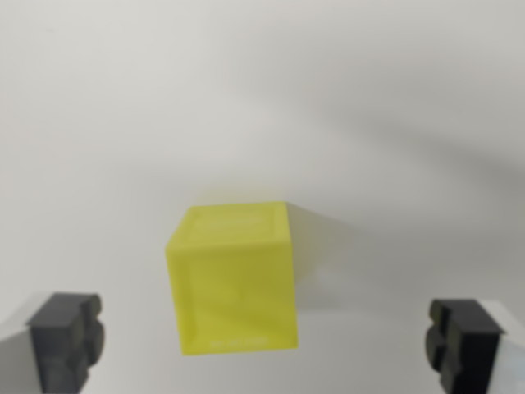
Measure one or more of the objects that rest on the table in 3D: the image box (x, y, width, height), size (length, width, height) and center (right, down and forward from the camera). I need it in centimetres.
1. yellow cube: [166, 202, 132, 153]; [5.8, 5.4, 5.2]; [-1.3, 3.7, 21.1] cm

